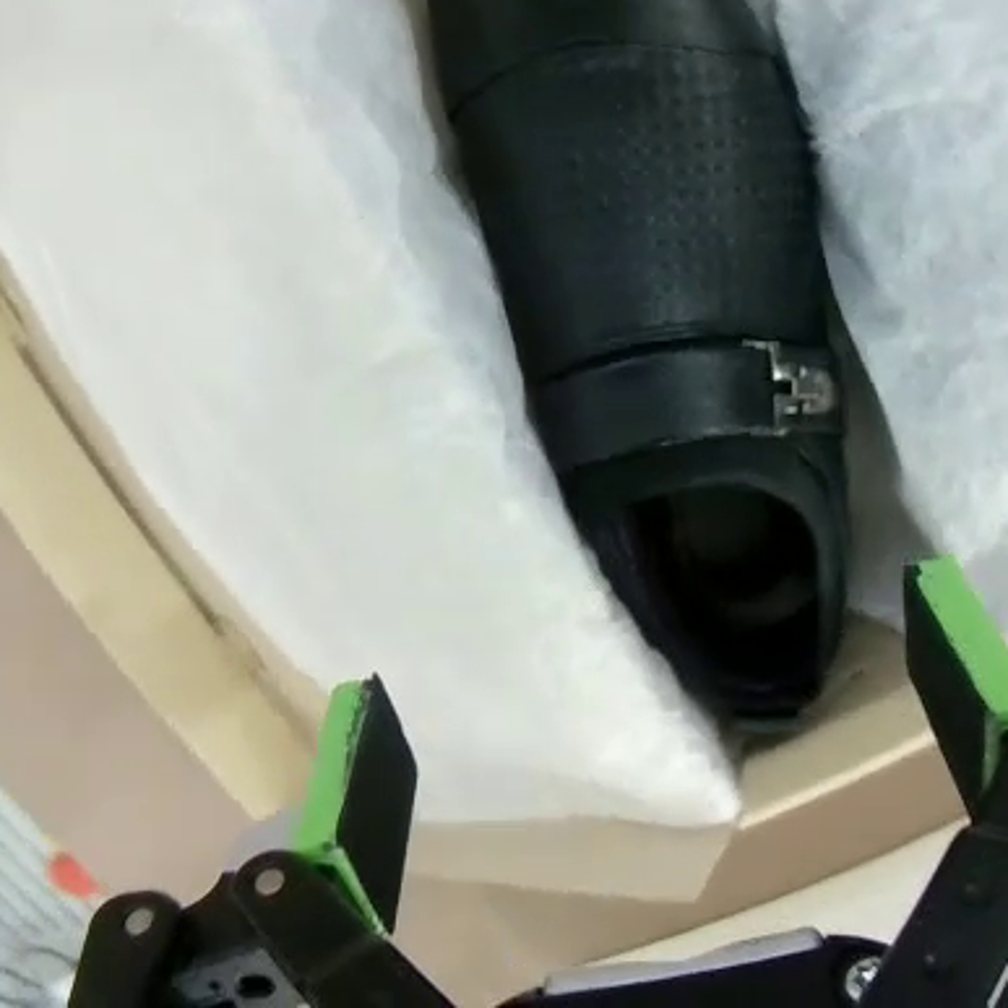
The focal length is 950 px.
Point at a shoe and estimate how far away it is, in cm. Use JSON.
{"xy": [621, 97], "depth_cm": 21.8}
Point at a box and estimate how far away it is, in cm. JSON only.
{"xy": [82, 519], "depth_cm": 35.5}
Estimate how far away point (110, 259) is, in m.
0.26
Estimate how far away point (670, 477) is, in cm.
22.8
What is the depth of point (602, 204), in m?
0.23
